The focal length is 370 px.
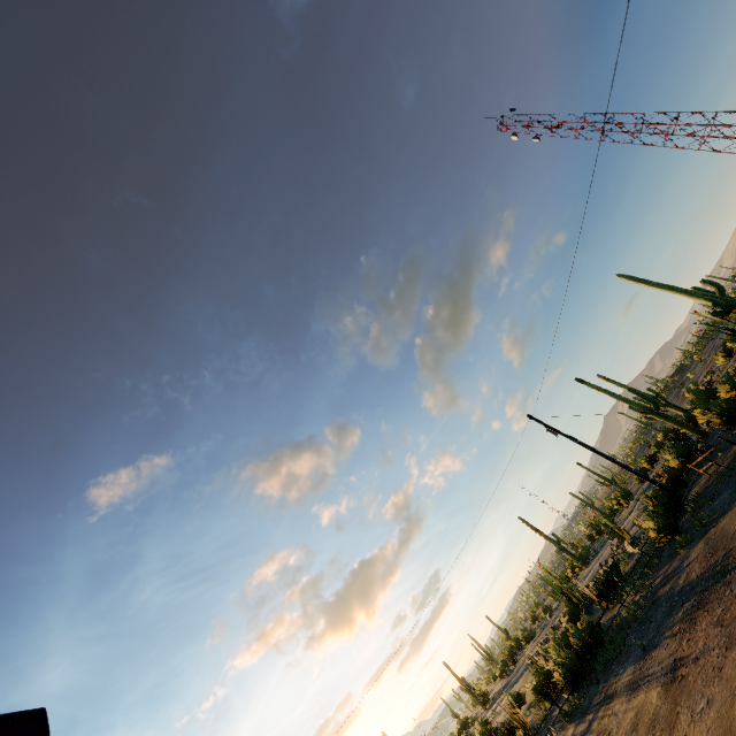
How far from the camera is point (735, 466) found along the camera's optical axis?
1603 cm

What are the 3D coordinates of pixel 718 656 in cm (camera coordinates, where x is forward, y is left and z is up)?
(807, -768, -632)

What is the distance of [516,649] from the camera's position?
240 feet

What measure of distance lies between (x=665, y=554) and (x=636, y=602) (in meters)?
2.88

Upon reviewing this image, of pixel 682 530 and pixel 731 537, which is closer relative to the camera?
pixel 731 537

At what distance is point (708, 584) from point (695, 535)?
5481 millimetres

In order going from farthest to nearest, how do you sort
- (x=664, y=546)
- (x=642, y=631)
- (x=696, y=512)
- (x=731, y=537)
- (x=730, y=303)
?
(x=730, y=303)
(x=664, y=546)
(x=696, y=512)
(x=642, y=631)
(x=731, y=537)

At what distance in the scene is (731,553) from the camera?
10.9 metres

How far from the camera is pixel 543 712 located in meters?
20.0

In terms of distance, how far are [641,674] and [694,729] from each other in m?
5.54

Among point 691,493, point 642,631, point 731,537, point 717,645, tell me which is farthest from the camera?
point 691,493

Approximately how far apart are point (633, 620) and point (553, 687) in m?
9.08

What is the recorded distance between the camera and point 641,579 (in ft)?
62.3

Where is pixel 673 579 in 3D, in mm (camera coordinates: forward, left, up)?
(14461, -11998, -8292)

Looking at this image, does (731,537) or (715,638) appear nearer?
(715,638)

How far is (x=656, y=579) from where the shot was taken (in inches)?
662

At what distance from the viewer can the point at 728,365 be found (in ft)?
161

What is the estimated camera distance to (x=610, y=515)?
64.9 m

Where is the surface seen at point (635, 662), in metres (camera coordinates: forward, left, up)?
(12.71, -9.24, -10.19)

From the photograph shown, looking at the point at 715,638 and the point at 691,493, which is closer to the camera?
the point at 715,638

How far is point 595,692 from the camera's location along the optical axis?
14.9m

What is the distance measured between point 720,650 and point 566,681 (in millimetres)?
11786

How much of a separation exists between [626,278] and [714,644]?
2301cm
